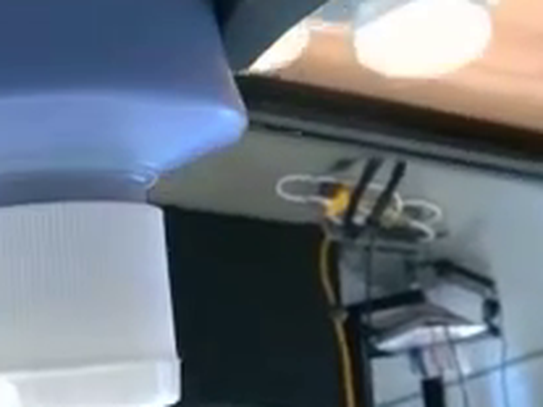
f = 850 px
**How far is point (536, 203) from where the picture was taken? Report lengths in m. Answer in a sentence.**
The depth is 2.54 meters.

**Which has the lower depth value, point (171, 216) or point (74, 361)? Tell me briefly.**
Should be point (74, 361).

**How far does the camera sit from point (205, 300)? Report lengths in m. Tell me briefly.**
2.41 meters or so.

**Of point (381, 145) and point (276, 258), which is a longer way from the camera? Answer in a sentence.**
The more distant is point (276, 258).

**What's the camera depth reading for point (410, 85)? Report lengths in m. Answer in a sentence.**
The depth is 0.39 meters.

